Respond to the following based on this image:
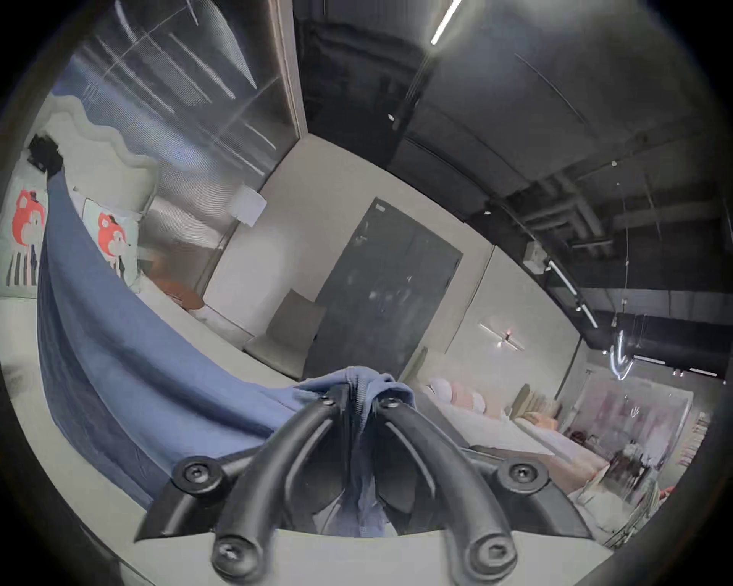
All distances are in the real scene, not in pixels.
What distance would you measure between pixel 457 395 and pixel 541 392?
2878mm

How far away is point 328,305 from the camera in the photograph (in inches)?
102.75

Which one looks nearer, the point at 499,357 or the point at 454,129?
the point at 454,129

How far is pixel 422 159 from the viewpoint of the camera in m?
2.16

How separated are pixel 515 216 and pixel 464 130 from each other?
4.006 feet

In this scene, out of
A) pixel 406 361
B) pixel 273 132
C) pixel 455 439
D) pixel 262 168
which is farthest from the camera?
pixel 406 361

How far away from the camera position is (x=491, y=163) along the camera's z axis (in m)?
1.64

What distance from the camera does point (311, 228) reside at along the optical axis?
2524 mm

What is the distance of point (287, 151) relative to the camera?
2.43 m

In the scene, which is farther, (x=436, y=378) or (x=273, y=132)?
(x=436, y=378)

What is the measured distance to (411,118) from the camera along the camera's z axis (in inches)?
63.97

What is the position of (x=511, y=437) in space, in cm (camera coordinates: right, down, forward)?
(161.6, 160.4, 172.3)

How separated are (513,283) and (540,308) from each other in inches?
36.27

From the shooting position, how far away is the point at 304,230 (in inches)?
98.78

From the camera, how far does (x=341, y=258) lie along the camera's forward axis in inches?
103.07

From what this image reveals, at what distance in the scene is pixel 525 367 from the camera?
3.13 m

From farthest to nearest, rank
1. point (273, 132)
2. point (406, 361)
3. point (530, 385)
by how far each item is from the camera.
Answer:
point (530, 385) > point (406, 361) > point (273, 132)

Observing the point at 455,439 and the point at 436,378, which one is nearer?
the point at 455,439

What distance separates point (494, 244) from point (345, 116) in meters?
3.02

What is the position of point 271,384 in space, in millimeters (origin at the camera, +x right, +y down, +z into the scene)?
(-436, 414, 884)

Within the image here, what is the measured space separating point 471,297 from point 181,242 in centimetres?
360.4

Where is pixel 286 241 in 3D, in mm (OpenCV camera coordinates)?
(-969, -644, 2469)

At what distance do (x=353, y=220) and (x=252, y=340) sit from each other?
186.4 centimetres
